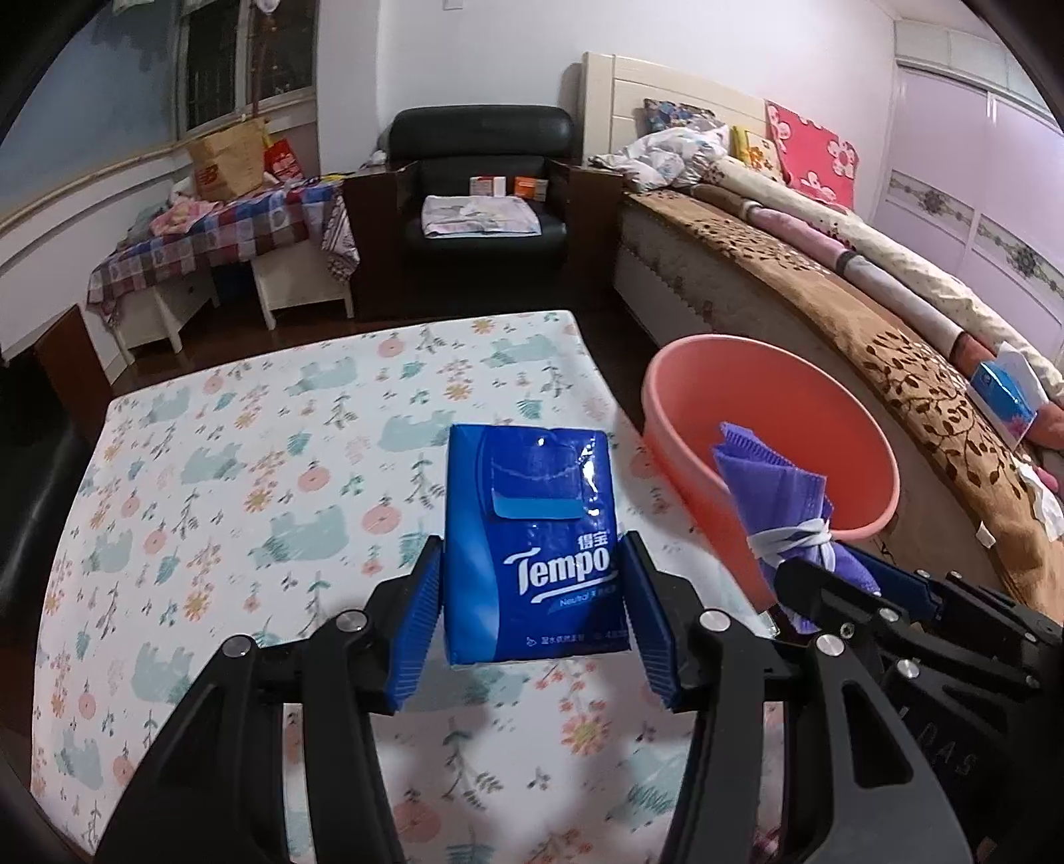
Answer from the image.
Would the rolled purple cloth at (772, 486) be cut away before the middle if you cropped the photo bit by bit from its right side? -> yes
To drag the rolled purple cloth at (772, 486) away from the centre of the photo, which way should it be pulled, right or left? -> right
